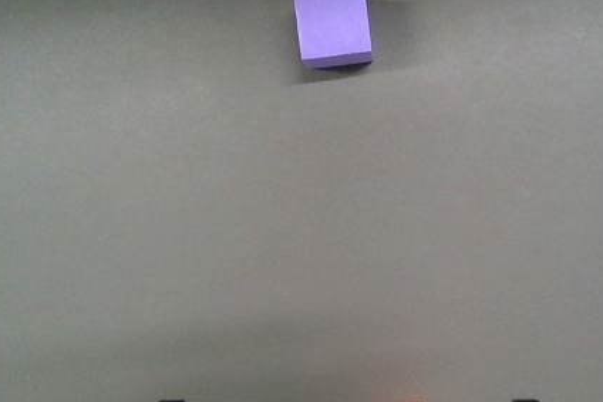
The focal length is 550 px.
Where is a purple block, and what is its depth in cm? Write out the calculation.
Position in the image: (332, 10)
Edges: (297, 29), (367, 20)
Apparent size = √((367 − 297)² + (29 − 20)²) = 71 px
Real size ≈ 6.1 cm
Distance = focal length × real size / apparent size = 550 × 6.1 / 71 = 47.3 cm
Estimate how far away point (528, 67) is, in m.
0.527
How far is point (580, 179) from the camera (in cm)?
54.2
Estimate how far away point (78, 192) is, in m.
0.551
